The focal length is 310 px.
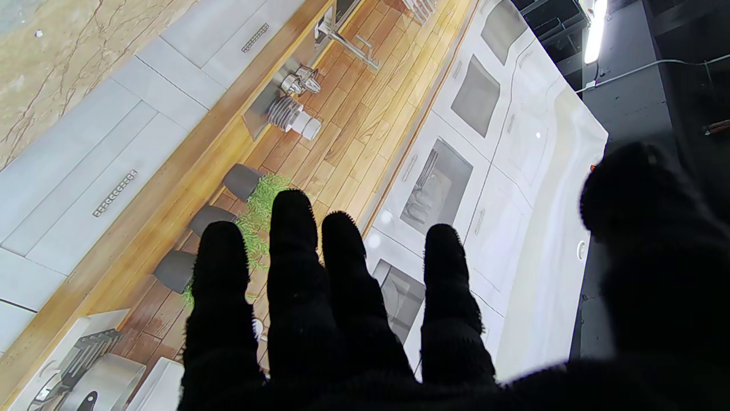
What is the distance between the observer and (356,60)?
0.653 m

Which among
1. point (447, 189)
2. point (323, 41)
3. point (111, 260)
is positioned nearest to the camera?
point (111, 260)

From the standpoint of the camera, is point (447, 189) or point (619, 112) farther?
point (619, 112)

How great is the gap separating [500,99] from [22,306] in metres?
1.024

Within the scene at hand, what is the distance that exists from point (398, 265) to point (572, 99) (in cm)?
94.5

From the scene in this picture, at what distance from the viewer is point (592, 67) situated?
10.878 ft

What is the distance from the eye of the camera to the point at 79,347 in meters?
0.399

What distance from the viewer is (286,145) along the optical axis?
55.8 centimetres

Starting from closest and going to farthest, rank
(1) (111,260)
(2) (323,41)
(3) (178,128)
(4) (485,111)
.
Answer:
1. (1) (111,260)
2. (3) (178,128)
3. (2) (323,41)
4. (4) (485,111)

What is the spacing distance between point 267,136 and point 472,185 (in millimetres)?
477

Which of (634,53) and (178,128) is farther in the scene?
(634,53)

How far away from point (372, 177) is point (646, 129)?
2.889m

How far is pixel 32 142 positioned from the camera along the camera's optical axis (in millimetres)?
385

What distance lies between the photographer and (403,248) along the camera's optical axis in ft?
1.994

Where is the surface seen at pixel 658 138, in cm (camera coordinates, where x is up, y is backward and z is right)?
(49.5, -229.3, 220.0)

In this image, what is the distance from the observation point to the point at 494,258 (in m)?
0.742

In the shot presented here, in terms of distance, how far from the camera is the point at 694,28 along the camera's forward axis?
2.688m

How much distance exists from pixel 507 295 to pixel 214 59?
2.574ft

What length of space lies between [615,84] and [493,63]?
2.911 meters

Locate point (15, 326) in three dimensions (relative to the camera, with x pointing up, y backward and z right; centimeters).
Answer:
(-14.7, -36.7, -42.2)

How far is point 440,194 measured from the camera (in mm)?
693

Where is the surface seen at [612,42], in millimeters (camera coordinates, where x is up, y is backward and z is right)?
(1694, -3208, 2587)
